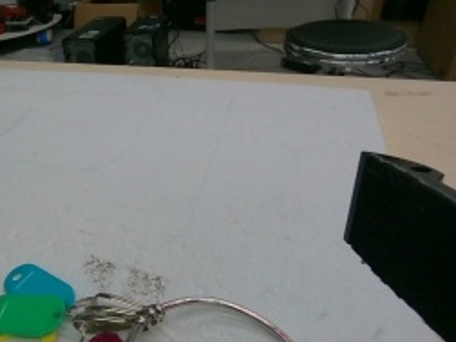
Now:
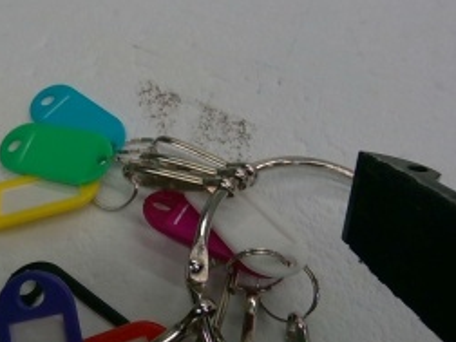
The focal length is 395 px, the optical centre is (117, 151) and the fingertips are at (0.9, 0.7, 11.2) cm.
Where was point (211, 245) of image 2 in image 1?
out of view
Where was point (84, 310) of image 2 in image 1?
out of view
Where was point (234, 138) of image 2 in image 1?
[153, 290]
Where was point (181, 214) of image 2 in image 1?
out of view
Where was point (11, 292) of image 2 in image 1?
out of view
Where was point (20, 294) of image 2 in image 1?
out of view
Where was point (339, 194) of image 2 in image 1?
[228, 322]
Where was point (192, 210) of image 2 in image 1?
out of view
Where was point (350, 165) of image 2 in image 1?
[233, 299]
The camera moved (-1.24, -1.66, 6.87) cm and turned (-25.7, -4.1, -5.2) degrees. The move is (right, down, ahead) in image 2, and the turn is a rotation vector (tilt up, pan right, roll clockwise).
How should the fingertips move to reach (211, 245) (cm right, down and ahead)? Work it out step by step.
Match in image 1: out of view, so can't triangulate
Depth by eye ≈ 11.6 cm
Right of the camera = (x − centre x) × depth / focal length = (211 − 117) × 11.6 / 395 = 2.8 cm
Down from the camera = (y − centre y) × depth / focal length = (245 − 151) × 11.6 / 395 = 2.8 cm
From the fingertips = (right, down, depth) − fingertips = (2.8, 2.8, 11.6) − (0.9, 0.7, 11.2) = (1.9, 2.1, 0.4) cm
Is that point where the fingertips would close? no
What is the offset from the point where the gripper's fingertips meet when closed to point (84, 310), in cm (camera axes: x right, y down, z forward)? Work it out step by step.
Match in image 1: out of view, so can't triangulate
Depth by eye ≈ 12.2 cm
Right of the camera = (x − centre x) × depth / focal length = (84 − 117) × 12.2 / 395 = -1.0 cm
Down from the camera = (y − centre y) × depth / focal length = (310 − 151) × 12.2 / 395 = 4.9 cm
From the fingertips = (right, down, depth) − fingertips = (-1.0, 4.9, 12.2) − (0.9, 0.7, 11.2) = (-1.9, 4.2, 1.0) cm
Is that point where the fingertips would close? no
